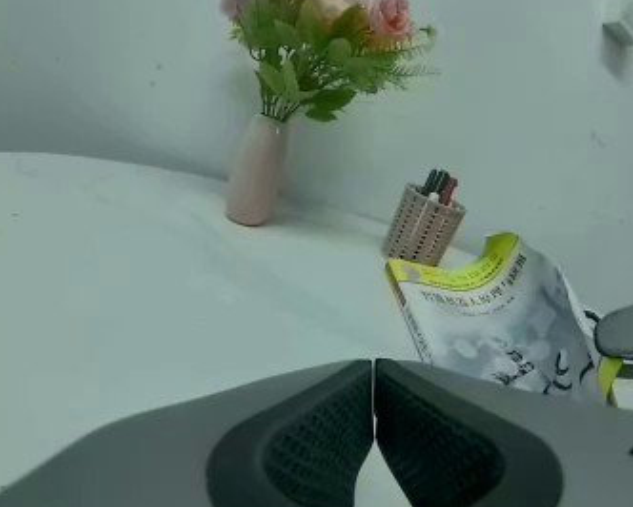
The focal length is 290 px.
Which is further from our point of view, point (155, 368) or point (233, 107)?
point (233, 107)

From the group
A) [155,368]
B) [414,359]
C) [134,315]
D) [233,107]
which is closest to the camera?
[155,368]

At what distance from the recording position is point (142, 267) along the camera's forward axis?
234mm

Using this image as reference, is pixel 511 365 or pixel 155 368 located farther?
pixel 511 365

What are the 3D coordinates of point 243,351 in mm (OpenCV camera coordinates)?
(-50, 66, 194)

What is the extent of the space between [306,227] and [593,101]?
0.649 meters

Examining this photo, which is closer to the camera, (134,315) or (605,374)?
(605,374)

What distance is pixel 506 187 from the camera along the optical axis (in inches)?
18.57

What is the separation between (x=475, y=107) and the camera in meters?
0.407

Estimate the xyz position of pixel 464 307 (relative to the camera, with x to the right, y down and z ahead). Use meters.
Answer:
(0.155, 0.061, 0.280)

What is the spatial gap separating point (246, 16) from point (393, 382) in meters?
0.339

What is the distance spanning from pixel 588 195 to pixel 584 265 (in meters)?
0.213

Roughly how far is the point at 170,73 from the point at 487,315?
1.808 feet

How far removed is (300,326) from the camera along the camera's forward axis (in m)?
0.229

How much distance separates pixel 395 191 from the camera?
1.570ft

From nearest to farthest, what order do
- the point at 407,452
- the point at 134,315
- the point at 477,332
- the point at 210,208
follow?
1. the point at 407,452
2. the point at 134,315
3. the point at 477,332
4. the point at 210,208

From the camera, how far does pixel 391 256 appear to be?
37.4 centimetres

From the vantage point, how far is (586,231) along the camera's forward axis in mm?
521

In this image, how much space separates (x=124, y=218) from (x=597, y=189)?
2.903 ft

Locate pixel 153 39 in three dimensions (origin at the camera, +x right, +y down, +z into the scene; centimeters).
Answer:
(-26.8, -31.9, 36.0)

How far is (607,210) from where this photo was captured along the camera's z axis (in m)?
0.497

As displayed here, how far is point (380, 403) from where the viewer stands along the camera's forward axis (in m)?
0.101

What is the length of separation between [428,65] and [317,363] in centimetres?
45.1
